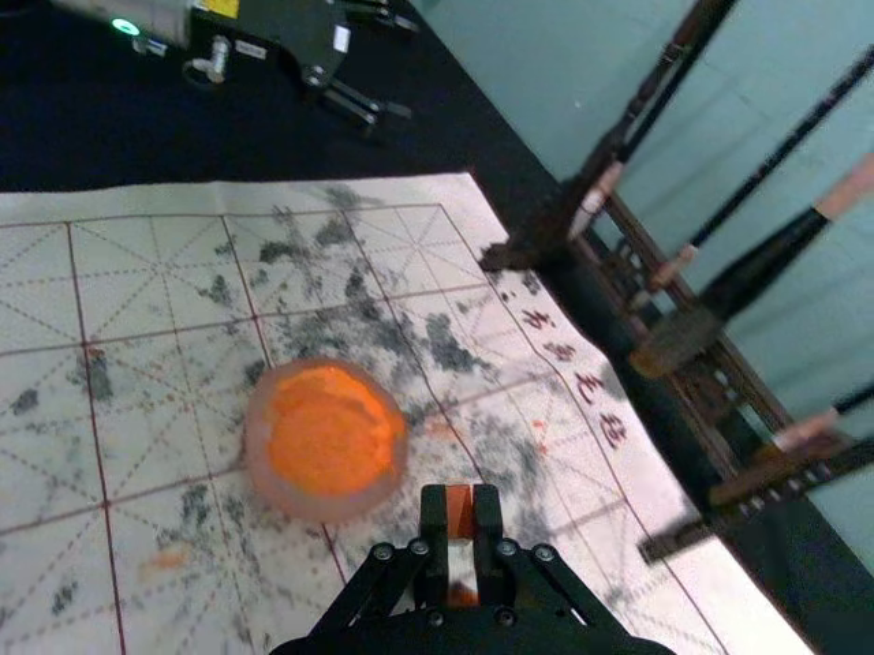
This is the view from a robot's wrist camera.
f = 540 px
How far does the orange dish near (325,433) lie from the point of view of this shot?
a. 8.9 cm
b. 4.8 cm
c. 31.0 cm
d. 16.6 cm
c. 31.0 cm

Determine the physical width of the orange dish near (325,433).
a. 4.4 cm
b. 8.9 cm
b. 8.9 cm

